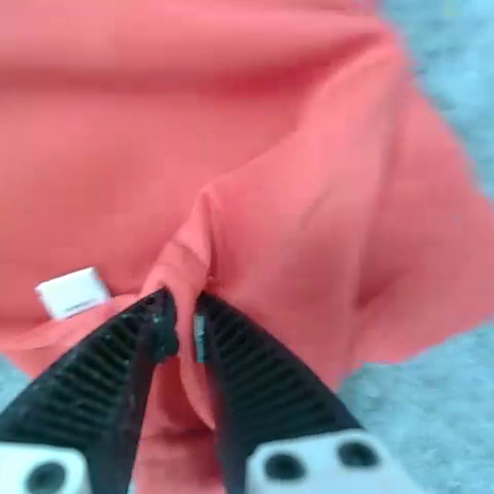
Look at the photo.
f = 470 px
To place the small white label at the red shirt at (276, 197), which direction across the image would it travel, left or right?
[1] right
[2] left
[1]
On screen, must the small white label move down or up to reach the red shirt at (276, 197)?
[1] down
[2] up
[2]
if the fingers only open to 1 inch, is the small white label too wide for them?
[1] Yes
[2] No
[2]
